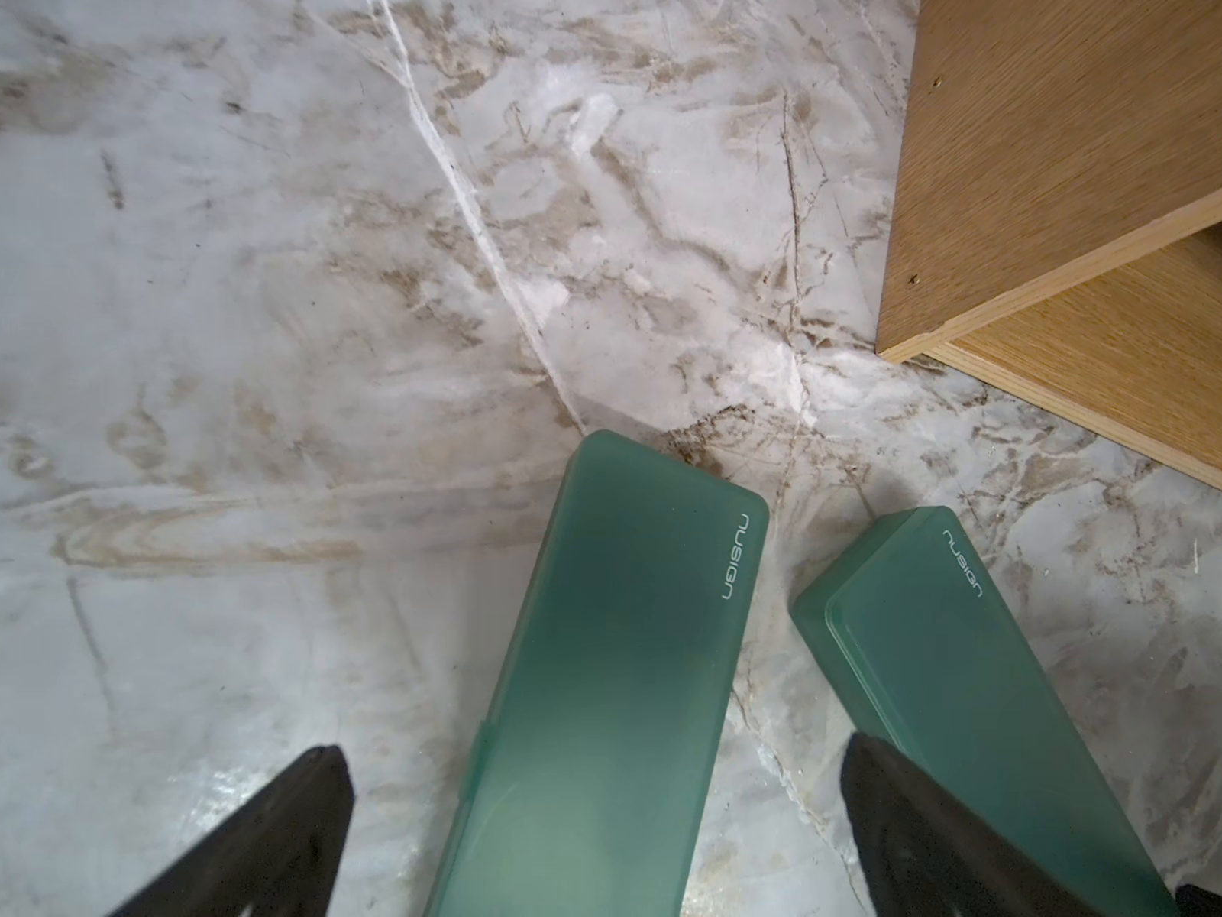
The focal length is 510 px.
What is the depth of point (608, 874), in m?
0.139
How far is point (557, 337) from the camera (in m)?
0.187
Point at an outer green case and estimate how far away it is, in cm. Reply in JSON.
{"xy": [583, 794], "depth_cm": 14.0}
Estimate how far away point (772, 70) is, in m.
0.232
